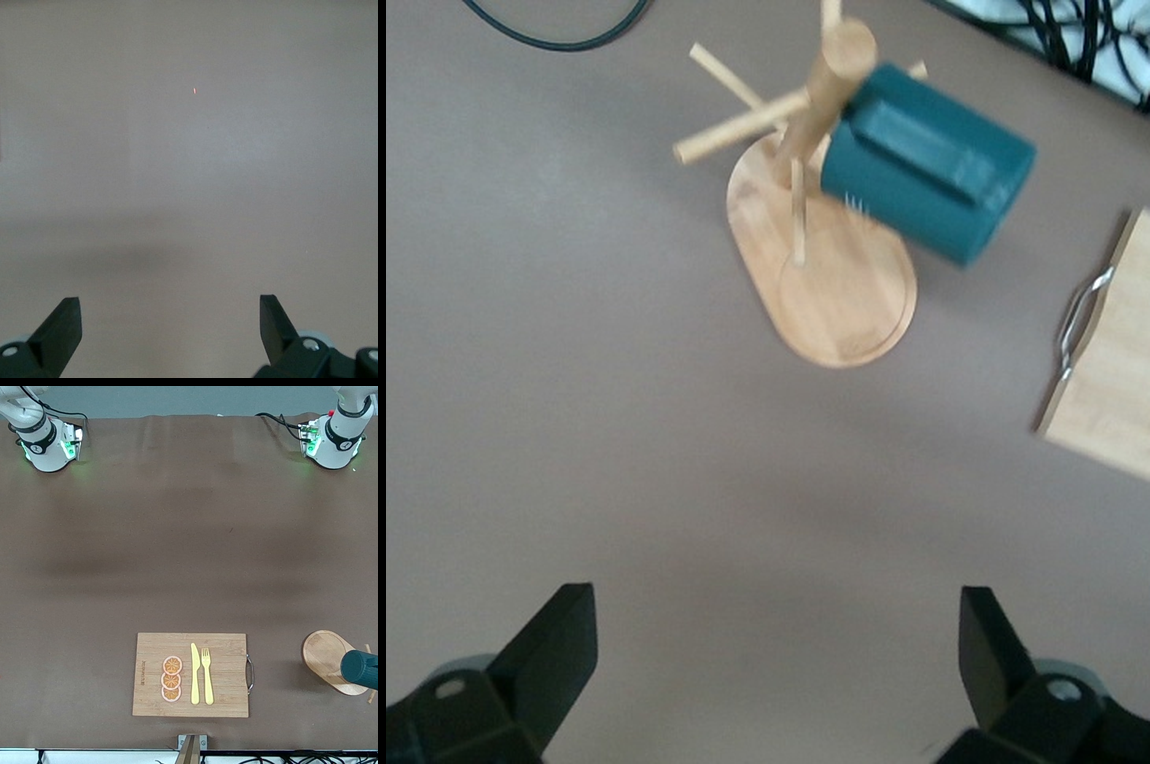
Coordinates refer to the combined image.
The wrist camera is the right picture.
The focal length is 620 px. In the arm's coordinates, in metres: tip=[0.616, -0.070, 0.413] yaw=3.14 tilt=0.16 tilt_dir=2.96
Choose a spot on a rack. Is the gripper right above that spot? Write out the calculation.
Rack: at (819, 239)
Where the gripper would land: (734, 406)
Gap right in the image ≈ 0.081 m
Gap up in the image ≈ 0.148 m
Image right, in the arm's axes = (cos(yaw), sin(yaw)) = (cos(3.14), sin(3.14)) = (-1.000, 0.002)
Image up, in the arm's axes = (-sin(yaw), cos(yaw)) = (-0.002, -1.000)
Move = gap right × image right + gap up × image up = 0.081 × (-1.000, 0.002) + 0.148 × (-0.002, -1.000) = (-0.081, -0.148) m
Goal = tip + move = (0.616, -0.070) + (-0.081, -0.148) = (0.535, -0.218) m
Length of the move = √((-0.081)² + (-0.148)²) = 0.169 m
Lined up (within 0.02 m)? 0.169 ≥ 0.02, so no
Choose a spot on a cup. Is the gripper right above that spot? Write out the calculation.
Cup: at (925, 162)
Where the gripper would land: (734, 406)
Gap right in the image ≈ 0.093 m
Gap up in the image ≈ 0.155 m
Image right, in the arm's axes = (cos(yaw), sin(yaw)) = (cos(3.14), sin(3.14)) = (-1.000, 0.002)
Image up, in the arm's axes = (-sin(yaw), cos(yaw)) = (-0.002, -1.000)
Move = gap right × image right + gap up × image up = 0.093 × (-1.000, 0.002) + 0.155 × (-0.002, -1.000) = (-0.093, -0.155) m
Goal = tip + move = (0.616, -0.070) + (-0.093, -0.155) = (0.523, -0.225) m
Length of the move = √((-0.093)² + (-0.155)²) = 0.181 m
Lined up (within 0.02 m)? 0.181 ≥ 0.02, so no
